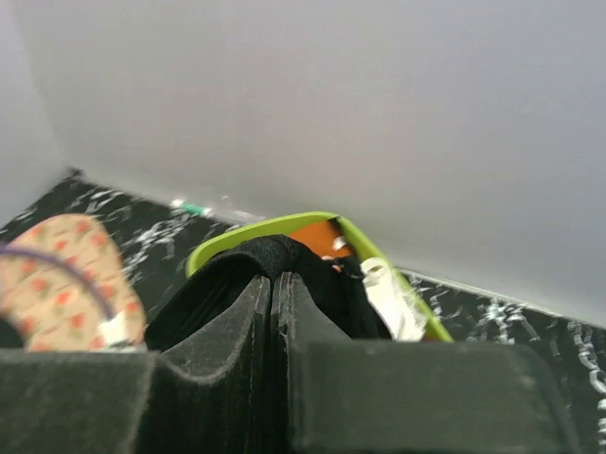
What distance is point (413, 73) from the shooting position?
569 mm

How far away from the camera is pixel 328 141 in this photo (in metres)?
0.668

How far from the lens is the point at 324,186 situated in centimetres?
72.0

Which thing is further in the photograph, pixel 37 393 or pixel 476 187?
pixel 476 187

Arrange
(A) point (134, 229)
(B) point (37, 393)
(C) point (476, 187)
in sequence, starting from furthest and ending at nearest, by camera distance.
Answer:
1. (A) point (134, 229)
2. (C) point (476, 187)
3. (B) point (37, 393)

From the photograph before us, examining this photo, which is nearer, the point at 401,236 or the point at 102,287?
the point at 102,287

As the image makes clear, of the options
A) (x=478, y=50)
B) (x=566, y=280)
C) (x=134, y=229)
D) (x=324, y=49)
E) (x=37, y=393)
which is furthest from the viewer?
(x=134, y=229)

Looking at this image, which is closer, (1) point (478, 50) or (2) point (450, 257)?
(1) point (478, 50)

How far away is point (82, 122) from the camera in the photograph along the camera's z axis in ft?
2.632

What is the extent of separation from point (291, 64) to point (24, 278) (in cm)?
50.2

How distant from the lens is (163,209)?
2.654 ft

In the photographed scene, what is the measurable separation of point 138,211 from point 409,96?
525 mm

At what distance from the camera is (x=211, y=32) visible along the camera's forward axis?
619mm

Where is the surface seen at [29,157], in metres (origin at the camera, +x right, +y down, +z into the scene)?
(-0.519, -0.133, 0.793)

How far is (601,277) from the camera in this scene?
0.660 meters

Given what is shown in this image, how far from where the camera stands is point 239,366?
0.238 feet

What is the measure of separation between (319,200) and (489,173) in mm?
272

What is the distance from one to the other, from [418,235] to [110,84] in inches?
23.19

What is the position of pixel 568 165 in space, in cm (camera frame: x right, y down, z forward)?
(36.0, -8.3, 57.7)

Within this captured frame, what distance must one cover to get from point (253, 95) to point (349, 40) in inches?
6.77

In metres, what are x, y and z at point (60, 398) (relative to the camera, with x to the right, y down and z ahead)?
(-0.018, 0.013, 0.030)

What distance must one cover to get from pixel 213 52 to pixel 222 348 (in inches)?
25.11

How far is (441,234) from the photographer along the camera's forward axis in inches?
27.76
